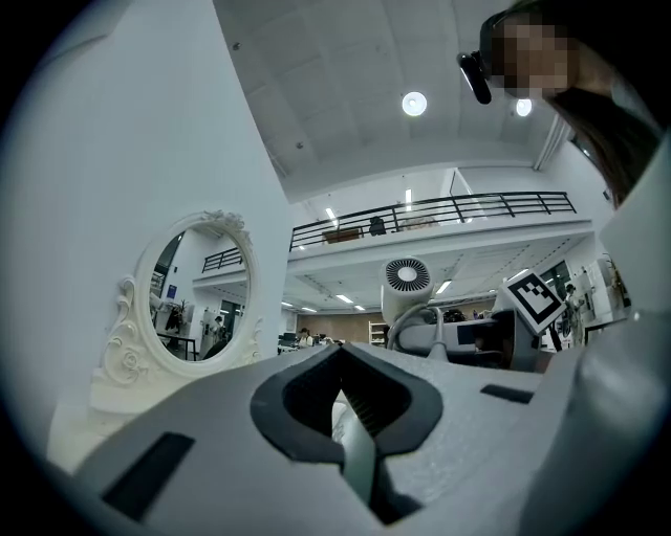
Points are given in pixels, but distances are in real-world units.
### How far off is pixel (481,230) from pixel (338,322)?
5.99 m

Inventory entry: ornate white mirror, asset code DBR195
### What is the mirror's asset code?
The mirror's asset code is DBR195.

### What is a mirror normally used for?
It is used for seeing one's reflection.

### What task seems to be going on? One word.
Manipulation

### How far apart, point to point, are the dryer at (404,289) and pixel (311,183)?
4.99 m

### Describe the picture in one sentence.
A wide-angle view from a gripper shows an ornate white-framed mirror, a white device with a round dark grille, a black-and-white square marker and a person at the upper right, in a bright room with a railed balcony.

